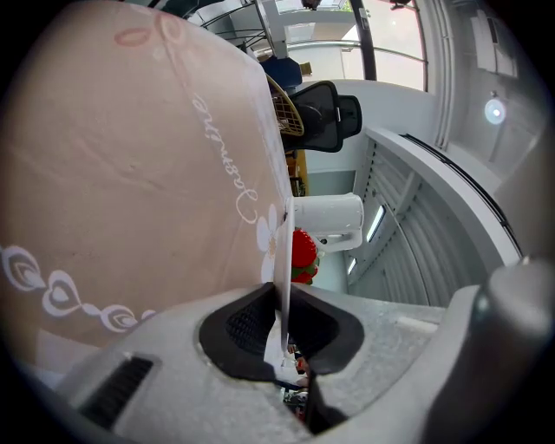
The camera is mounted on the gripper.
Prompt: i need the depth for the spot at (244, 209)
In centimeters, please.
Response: Looks like 17.9 cm.

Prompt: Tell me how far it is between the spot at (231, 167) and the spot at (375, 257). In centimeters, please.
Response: approx 449.1 cm

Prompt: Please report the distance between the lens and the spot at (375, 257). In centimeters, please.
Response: 330.6 cm or so.

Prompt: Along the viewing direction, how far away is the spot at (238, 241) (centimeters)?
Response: That's 15.7 cm.

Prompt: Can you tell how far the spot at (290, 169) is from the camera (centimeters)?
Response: 349.1 cm.

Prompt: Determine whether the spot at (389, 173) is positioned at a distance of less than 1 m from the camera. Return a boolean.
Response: false

